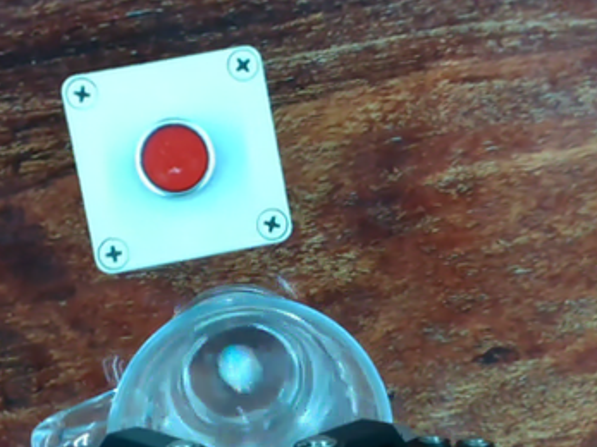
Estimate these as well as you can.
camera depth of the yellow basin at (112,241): not in view
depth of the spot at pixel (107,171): 281 millimetres
